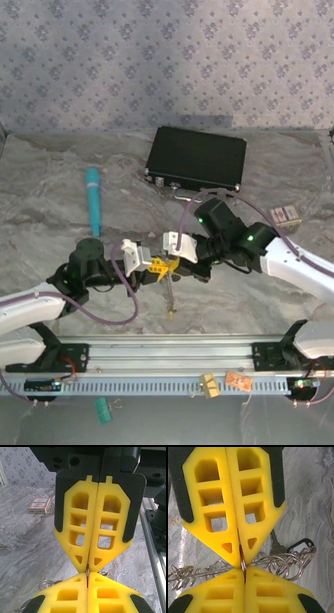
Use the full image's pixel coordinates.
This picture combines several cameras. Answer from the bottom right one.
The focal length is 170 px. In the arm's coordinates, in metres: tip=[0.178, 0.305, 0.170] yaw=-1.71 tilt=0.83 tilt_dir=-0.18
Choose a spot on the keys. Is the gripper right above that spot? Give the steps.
Keys: at (276, 541)
Where the gripper would land: (240, 579)
Error right in the picture ~ 0.053 m
Error up in the picture ~ 0.051 m
Picture right, in the arm's axes = (cos(yaw), sin(yaw)) = (cos(-1.71), sin(-1.71)) = (-0.139, -0.990)
Picture up, in the arm's axes = (-sin(yaw), cos(yaw)) = (0.990, -0.139)
Move = error right * picture right + error up * picture up = 0.053 * (-0.139, -0.990) + 0.051 * (0.990, -0.139) = (0.043, -0.060) m
New position = tip + move = (0.178, 0.305) + (0.043, -0.060) = (0.221, 0.245) m
Length of the move = sqrt(0.043**2 + (-0.060)**2) = 0.074 m
Lined up (within 0.02 m)? 0.074 >= 0.02, so no
